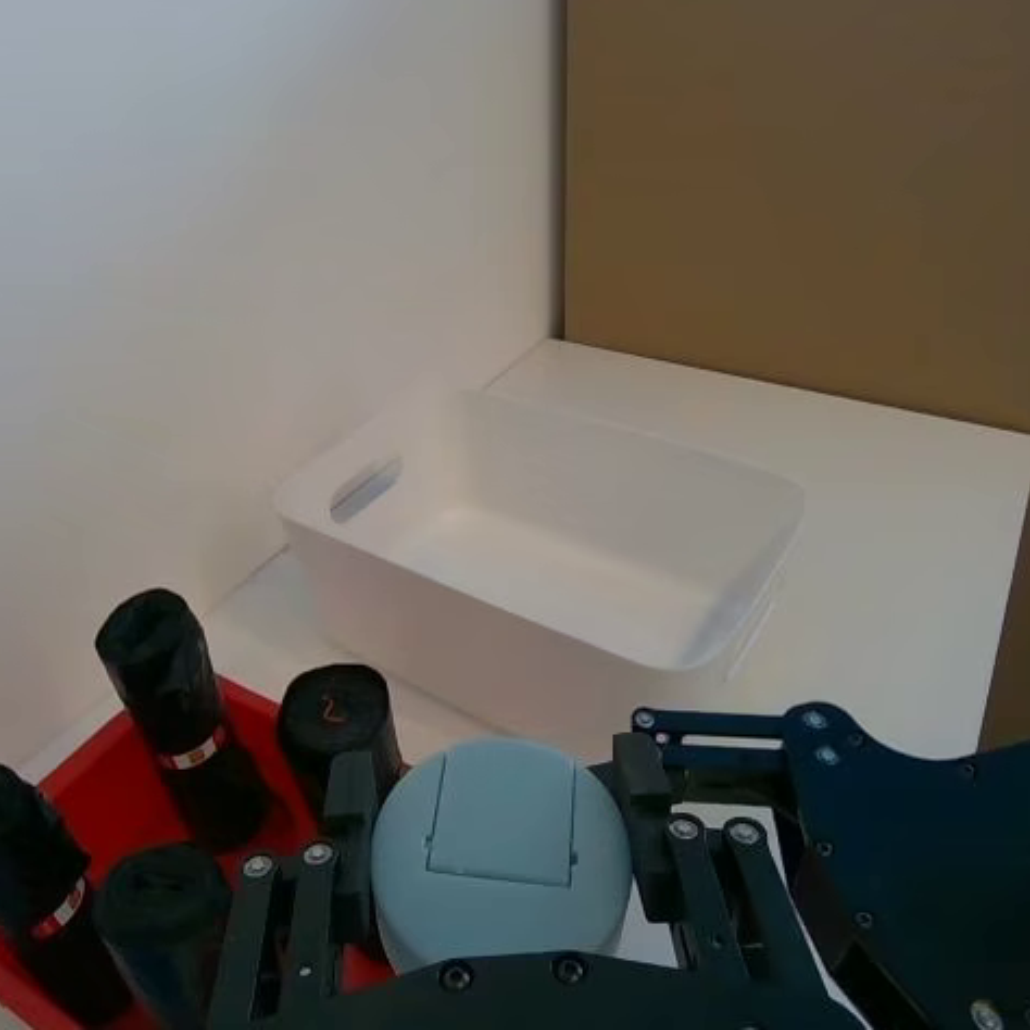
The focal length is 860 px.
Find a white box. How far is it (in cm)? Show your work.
Position in the image: (559, 572)
Edge pixels: (470, 713), (569, 414)
Apparent size = √((569 − 470)² + (713 − 414)²) = 315 px
Physical size ≈ 21.8 cm
Depth = focal length × physical size / apparent size = 860 × 21.8 / 315 = 59.5 cm
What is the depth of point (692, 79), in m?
0.781
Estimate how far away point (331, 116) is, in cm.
60.9
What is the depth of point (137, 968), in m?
0.273
